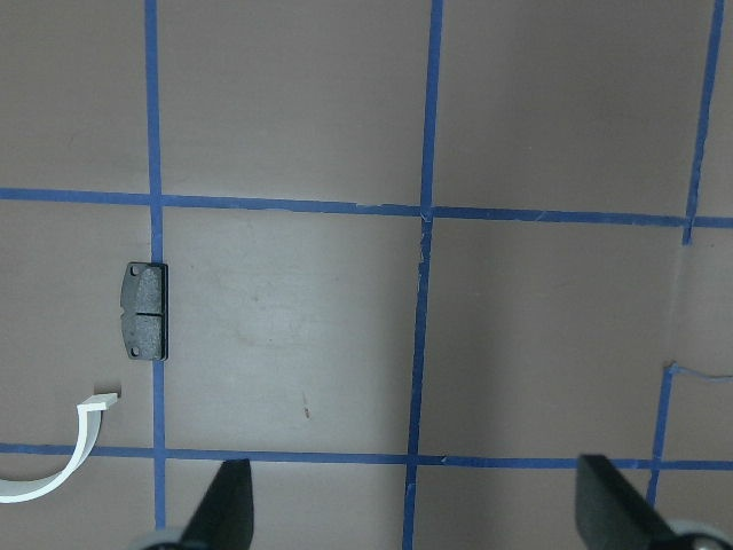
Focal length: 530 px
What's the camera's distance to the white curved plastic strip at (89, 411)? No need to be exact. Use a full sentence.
Relative to the camera, the white curved plastic strip at (89, 411) sits at a depth of 0.47m.

